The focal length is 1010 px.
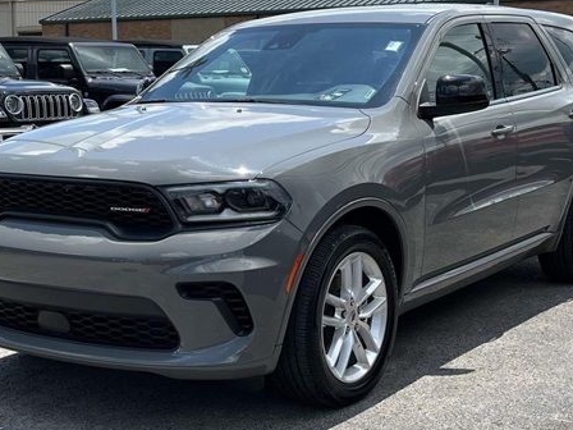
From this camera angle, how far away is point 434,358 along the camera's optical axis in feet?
17.1

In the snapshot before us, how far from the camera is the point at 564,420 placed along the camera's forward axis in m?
4.31

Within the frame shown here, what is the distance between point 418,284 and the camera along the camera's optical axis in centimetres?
501

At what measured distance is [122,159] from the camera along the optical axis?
414 cm

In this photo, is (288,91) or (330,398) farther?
(288,91)

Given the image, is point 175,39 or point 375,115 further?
point 175,39

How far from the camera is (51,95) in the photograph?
12.8m

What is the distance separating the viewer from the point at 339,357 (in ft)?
14.4

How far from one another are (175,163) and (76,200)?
45cm

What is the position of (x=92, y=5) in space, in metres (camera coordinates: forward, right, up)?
(56.02, -10.69, 11.53)

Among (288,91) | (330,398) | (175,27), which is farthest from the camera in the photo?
(175,27)

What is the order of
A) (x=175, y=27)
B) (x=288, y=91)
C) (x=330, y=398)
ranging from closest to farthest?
(x=330, y=398)
(x=288, y=91)
(x=175, y=27)

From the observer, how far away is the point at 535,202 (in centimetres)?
607

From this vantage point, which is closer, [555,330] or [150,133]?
[150,133]

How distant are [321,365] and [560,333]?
2040 millimetres

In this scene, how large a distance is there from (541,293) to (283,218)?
3166 millimetres

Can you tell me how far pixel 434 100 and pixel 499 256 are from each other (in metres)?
1.12

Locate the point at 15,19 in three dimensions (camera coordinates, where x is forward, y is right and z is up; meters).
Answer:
(59.17, -15.78, 11.38)

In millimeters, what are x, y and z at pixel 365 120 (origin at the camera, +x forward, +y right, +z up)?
(4737, 366, 438)

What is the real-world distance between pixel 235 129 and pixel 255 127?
94 millimetres

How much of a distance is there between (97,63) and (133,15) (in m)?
37.0

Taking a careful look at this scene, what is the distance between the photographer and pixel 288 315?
4.08 metres

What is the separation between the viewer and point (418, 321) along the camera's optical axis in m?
5.94
